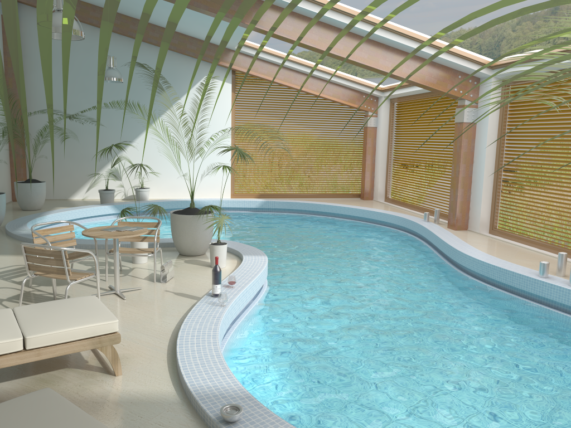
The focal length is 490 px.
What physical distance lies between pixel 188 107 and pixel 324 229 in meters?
5.46

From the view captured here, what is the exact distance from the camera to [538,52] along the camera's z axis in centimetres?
52

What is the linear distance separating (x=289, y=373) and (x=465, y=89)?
24.6 feet

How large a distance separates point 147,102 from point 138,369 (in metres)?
10.9

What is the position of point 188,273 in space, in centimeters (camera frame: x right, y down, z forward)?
(-127, 78, 647)

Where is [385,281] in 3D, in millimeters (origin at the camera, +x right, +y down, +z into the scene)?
(1475, 990, 7287)

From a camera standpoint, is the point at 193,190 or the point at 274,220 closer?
the point at 193,190

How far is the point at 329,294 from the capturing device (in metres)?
6.59

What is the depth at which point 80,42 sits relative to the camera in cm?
1289

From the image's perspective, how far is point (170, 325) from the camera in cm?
470

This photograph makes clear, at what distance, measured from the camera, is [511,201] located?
961 cm

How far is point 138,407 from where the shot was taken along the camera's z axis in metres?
3.27

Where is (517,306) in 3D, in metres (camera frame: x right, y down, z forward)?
(2.96, 1.18, 6.30)

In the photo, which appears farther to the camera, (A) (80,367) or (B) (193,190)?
(B) (193,190)

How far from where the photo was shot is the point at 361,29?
8.78 m

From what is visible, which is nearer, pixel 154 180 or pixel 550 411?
pixel 550 411

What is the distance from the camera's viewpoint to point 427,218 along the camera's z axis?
35.0 feet

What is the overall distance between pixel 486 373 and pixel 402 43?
251 inches

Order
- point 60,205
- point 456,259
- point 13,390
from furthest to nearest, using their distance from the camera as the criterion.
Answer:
point 60,205 → point 456,259 → point 13,390

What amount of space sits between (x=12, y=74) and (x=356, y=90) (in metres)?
9.11

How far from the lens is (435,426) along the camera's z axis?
359 centimetres

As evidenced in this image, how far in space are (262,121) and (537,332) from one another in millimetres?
10714

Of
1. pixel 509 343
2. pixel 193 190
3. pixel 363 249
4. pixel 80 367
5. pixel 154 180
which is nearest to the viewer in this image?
pixel 80 367
